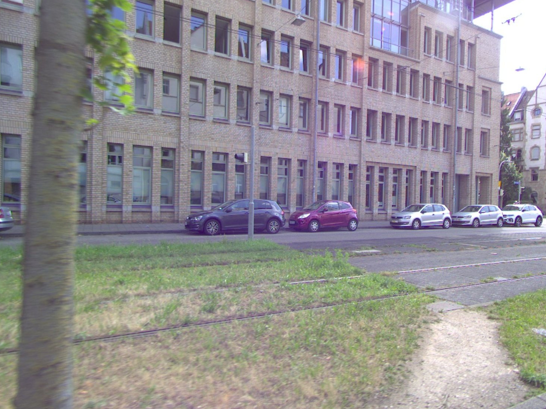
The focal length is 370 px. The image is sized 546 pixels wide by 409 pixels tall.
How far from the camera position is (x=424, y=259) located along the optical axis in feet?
28.5

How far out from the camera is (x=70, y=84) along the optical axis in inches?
70.6

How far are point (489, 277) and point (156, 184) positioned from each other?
50.2 feet

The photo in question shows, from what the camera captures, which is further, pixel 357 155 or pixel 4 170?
pixel 357 155

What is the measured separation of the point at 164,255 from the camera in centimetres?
850

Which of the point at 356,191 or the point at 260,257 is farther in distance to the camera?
the point at 356,191

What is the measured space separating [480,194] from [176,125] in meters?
25.2

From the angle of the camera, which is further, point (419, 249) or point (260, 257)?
point (419, 249)

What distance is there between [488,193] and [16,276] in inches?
1260

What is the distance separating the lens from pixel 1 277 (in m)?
6.22

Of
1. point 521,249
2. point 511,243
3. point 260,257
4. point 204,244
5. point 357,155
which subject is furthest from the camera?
point 357,155

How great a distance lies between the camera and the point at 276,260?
26.4 ft

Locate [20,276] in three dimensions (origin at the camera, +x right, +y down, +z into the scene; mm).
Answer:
(-4075, 1124, 6366)

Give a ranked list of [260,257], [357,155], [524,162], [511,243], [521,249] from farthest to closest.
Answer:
[524,162] → [357,155] → [511,243] → [521,249] → [260,257]

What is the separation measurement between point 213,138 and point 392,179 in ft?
42.5

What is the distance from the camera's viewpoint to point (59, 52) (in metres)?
1.76

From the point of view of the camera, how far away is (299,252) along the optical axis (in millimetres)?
9264

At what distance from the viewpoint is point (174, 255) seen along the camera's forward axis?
853cm

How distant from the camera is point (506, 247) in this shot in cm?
1096

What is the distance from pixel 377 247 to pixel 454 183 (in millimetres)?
22204

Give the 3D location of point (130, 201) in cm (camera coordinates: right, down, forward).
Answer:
(-673, -15, 1816)

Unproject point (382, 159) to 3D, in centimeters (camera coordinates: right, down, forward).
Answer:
(747, -296, 2425)

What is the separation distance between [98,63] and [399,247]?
1016cm
